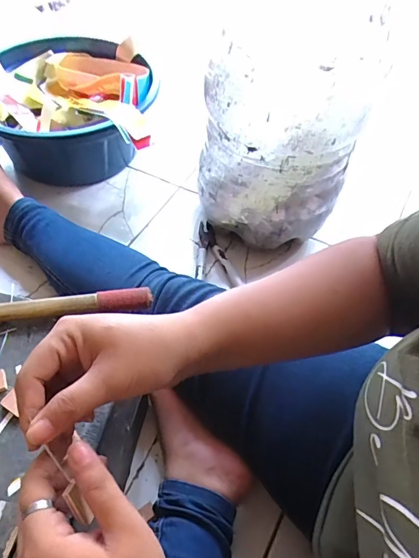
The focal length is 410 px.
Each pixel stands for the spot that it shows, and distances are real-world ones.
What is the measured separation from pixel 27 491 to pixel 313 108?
0.508m

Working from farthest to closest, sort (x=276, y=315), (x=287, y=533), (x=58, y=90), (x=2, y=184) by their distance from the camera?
(x=58, y=90) > (x=2, y=184) > (x=287, y=533) > (x=276, y=315)

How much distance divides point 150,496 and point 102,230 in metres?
0.462

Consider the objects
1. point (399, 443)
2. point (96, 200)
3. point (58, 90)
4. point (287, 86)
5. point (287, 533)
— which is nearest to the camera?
point (399, 443)

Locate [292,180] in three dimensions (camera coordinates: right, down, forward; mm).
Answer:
(117, -138, 627)

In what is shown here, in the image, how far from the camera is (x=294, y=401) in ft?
1.401

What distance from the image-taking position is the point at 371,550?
20.8 centimetres

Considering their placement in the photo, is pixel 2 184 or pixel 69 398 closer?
pixel 69 398

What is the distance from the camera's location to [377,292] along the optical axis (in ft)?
1.075

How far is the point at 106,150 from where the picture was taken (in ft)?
2.551

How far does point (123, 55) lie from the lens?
90.2 centimetres

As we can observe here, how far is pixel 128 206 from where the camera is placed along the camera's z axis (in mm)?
807

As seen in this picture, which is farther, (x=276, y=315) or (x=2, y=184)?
(x=2, y=184)

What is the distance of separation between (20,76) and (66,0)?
0.817 meters

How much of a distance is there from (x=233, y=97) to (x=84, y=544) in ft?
1.719

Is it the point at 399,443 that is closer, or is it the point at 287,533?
the point at 399,443

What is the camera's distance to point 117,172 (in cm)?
86.0

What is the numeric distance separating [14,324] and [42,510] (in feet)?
0.728

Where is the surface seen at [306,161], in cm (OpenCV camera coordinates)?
(13.1, -15.8, 60.6)

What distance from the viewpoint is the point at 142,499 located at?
47.7 centimetres

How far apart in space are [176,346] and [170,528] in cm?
27.1

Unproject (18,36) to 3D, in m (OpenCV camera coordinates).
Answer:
(-0.694, -0.873, 1.546)

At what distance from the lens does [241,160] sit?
614mm
